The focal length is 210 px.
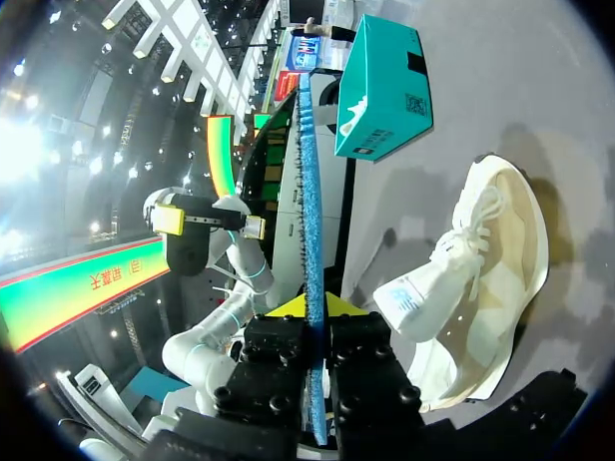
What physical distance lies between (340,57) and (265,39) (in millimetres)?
3675

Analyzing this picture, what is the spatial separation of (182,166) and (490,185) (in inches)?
276.15

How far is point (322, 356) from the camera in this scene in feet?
0.284

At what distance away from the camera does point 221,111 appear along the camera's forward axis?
610.3cm

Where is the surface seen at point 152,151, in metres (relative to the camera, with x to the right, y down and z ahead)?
(-4.190, -2.038, 4.244)

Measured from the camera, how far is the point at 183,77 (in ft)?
14.057

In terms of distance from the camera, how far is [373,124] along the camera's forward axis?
1.221 ft

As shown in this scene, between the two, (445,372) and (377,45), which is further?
(377,45)

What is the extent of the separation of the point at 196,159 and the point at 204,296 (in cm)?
446.8

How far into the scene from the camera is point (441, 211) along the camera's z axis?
304 mm

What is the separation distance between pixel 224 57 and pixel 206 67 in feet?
3.435

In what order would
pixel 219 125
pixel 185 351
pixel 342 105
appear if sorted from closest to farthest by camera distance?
1. pixel 185 351
2. pixel 342 105
3. pixel 219 125

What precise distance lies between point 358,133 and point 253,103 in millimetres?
7483

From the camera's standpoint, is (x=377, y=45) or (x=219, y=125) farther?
(x=219, y=125)

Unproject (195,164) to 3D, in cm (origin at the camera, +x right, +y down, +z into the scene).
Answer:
(-369.0, -211.0, 597.0)

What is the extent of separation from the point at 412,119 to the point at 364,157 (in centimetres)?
31.3

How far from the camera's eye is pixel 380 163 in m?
0.612

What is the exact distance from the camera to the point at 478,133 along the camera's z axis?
200 mm

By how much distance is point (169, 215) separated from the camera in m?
0.153

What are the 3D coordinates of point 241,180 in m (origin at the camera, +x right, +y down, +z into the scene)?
(-0.841, -0.627, 2.524)

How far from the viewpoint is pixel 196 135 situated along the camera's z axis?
226.75 inches

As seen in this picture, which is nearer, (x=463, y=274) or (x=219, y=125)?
(x=463, y=274)

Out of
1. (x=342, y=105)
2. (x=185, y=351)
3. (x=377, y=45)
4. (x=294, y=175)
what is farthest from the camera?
(x=294, y=175)
